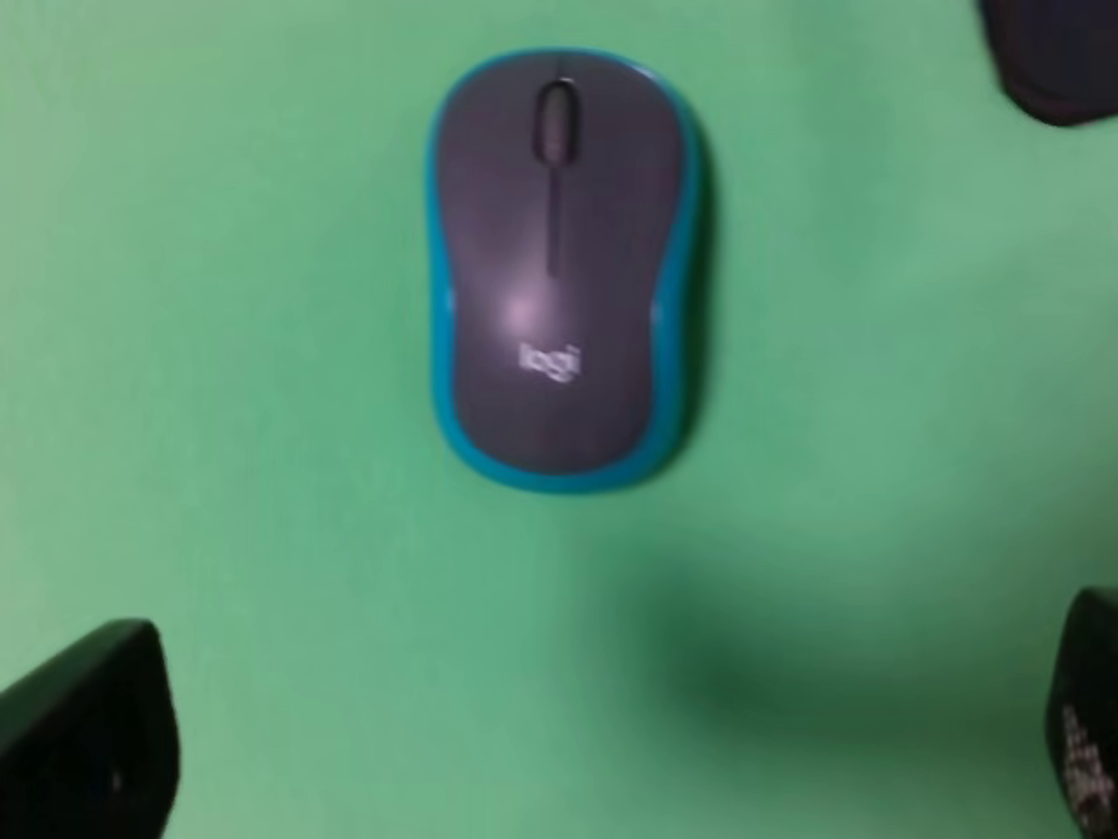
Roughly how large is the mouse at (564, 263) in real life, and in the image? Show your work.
Actual span: about 9.5 cm
Edges: (564, 49), (564, 492)
Apparent span = 492 - 49 = 443 px
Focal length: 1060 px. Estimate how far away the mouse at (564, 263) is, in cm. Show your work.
Distance = focal length * actual span / apparent span = 1060 * 9.5 / 443 = 22.7 cm
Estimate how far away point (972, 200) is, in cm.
24.7
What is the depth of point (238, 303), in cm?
25.8
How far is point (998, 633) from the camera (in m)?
0.257
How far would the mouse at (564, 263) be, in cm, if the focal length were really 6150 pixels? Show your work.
Distance = focal length * actual span / apparent span = 6150 * 9.5 / 443 = 131.9 cm
